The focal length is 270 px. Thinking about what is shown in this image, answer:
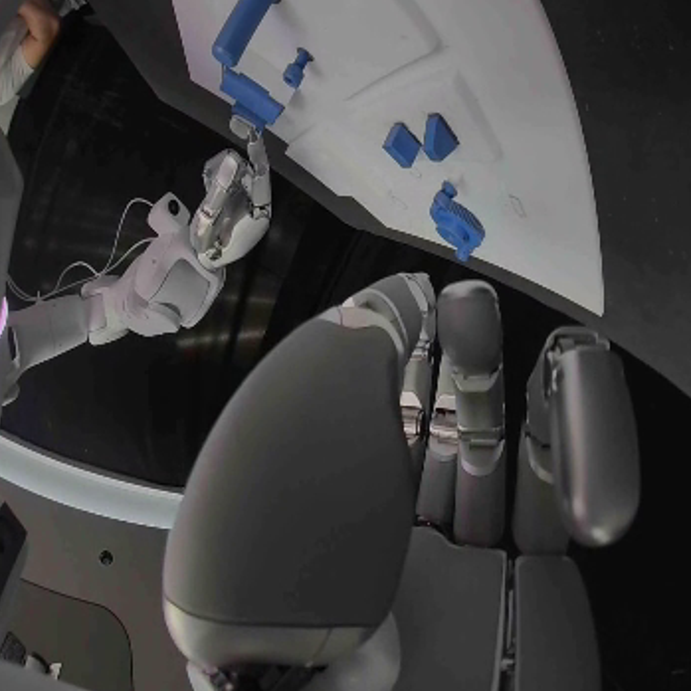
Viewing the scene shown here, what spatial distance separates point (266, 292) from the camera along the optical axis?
1.174 meters

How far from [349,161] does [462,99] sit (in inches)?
7.74

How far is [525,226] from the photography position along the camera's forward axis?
17.8cm

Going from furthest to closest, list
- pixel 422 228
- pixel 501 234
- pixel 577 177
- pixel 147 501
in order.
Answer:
pixel 147 501 → pixel 422 228 → pixel 501 234 → pixel 577 177

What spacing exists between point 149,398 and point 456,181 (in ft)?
4.627

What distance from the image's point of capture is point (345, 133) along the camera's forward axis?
231mm

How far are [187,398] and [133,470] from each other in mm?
545

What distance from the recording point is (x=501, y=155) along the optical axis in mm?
133

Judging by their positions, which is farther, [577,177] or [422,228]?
[422,228]

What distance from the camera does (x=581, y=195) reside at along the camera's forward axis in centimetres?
10.8

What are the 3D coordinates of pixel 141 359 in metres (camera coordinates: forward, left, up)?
(1.027, 0.927, -0.036)

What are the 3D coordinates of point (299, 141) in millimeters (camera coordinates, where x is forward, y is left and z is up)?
(303, 59, 205)

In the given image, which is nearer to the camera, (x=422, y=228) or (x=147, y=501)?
(x=422, y=228)

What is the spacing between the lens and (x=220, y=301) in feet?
3.599

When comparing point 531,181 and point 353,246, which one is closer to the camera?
point 531,181

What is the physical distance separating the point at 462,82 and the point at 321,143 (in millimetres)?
204

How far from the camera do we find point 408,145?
0.543 feet

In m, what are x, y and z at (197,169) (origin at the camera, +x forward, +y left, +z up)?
(0.882, 0.577, 0.551)

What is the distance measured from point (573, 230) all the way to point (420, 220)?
0.223m

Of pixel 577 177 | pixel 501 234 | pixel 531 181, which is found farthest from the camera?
pixel 501 234

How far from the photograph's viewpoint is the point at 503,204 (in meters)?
0.176

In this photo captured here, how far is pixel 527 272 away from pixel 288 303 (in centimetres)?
109.9

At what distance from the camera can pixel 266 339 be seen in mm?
1249
